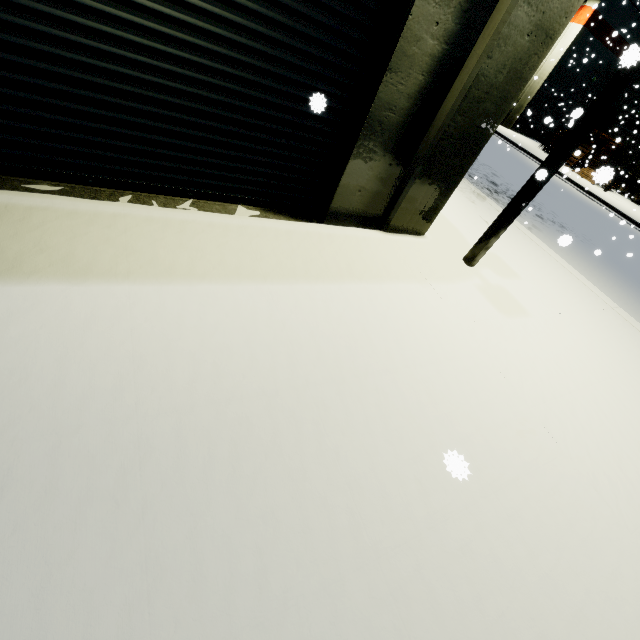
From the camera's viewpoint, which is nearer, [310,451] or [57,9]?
[310,451]

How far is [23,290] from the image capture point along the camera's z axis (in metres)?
2.37

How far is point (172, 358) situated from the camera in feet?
7.98

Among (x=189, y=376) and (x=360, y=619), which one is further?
(x=189, y=376)

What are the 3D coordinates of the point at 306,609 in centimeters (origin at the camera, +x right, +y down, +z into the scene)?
(-7, 157, 173)

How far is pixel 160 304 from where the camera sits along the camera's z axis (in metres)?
2.71

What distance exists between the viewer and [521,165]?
59.8 feet

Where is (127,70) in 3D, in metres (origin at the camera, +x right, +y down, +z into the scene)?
(-1.82, -2.35, 3.02)

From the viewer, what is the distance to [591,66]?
27547 millimetres

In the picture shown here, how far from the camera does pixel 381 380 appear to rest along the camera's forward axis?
3.04 m

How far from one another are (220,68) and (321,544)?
14.0 feet

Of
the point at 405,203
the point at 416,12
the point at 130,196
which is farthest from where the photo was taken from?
the point at 405,203

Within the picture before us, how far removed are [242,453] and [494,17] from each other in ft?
16.5

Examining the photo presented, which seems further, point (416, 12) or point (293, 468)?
point (416, 12)

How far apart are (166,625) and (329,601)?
0.84 m

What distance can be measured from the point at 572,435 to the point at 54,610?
4439 millimetres

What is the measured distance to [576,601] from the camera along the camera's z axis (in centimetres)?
229

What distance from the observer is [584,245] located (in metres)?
10.8

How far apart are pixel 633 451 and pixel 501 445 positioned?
203 cm

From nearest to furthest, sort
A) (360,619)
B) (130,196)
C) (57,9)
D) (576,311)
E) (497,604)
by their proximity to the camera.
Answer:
(360,619) → (497,604) → (57,9) → (130,196) → (576,311)

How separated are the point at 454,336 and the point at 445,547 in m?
2.35

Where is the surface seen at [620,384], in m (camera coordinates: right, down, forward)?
(4.38, 0.94, 4.66)

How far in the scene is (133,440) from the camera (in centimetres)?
197
